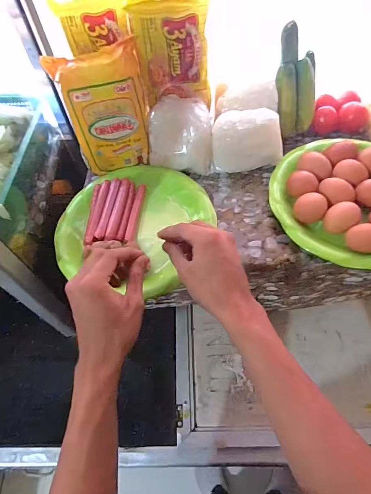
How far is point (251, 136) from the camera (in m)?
0.49
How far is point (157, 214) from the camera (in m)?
0.49
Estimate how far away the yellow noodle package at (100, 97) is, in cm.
50.9
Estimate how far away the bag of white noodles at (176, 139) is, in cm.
52.4
